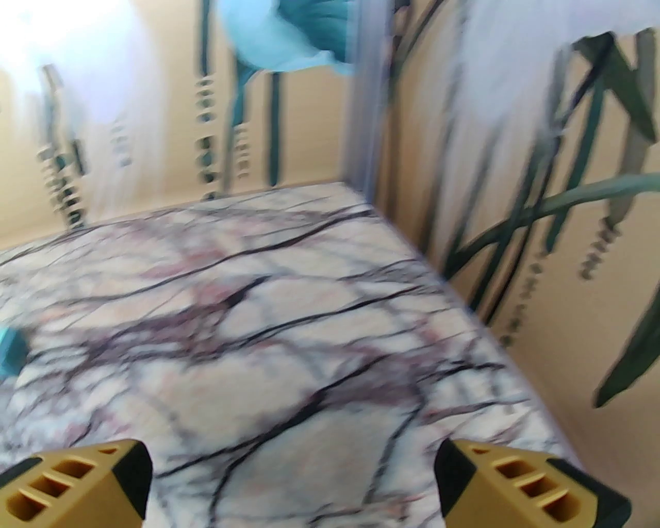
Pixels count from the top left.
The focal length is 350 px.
<question>Would lining up on the teal plug mean heading right? Write 1 for yes and 0 for no.</question>
<answer>0</answer>
<question>From where this photo was taken, how far away is the teal plug in m? Just the number.</question>
<answer>0.20</answer>
